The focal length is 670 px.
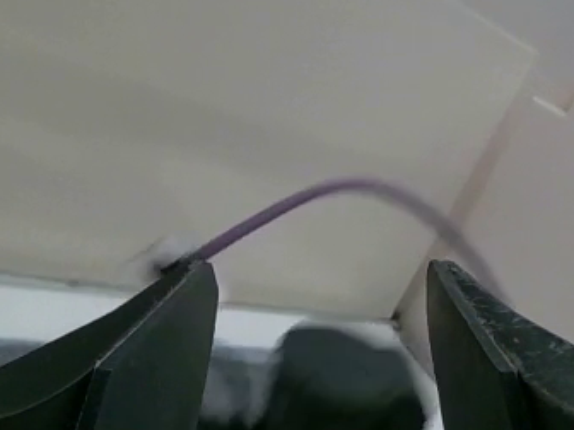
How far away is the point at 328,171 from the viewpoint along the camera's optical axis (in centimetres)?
101.6

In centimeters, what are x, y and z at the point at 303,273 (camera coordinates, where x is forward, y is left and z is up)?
(111.0, -2.8, -9.7)

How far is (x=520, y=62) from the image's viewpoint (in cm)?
106.6

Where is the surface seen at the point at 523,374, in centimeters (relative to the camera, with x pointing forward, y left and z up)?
(8.0, -2.9, -2.0)

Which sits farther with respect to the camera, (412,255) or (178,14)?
(412,255)

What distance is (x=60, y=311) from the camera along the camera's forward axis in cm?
85.3

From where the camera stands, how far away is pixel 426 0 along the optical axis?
0.93 m

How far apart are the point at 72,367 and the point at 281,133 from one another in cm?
86.5

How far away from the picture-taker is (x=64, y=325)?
833 mm

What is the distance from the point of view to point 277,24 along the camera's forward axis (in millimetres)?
851

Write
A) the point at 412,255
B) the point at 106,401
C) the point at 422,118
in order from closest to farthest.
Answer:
the point at 106,401 < the point at 422,118 < the point at 412,255

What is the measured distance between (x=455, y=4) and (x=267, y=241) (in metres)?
0.45

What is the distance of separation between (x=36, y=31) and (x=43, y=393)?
0.74 m

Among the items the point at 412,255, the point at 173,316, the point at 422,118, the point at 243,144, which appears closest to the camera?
the point at 173,316

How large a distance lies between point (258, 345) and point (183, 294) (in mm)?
869

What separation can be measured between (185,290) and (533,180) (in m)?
1.05

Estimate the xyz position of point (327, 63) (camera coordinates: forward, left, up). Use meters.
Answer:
(0.912, -0.056, 0.208)

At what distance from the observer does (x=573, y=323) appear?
0.98m

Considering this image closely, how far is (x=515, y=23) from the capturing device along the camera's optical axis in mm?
1039

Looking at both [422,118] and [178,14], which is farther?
[422,118]

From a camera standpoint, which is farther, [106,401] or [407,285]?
[407,285]

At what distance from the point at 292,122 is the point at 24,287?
0.41 metres

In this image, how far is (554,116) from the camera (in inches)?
41.92
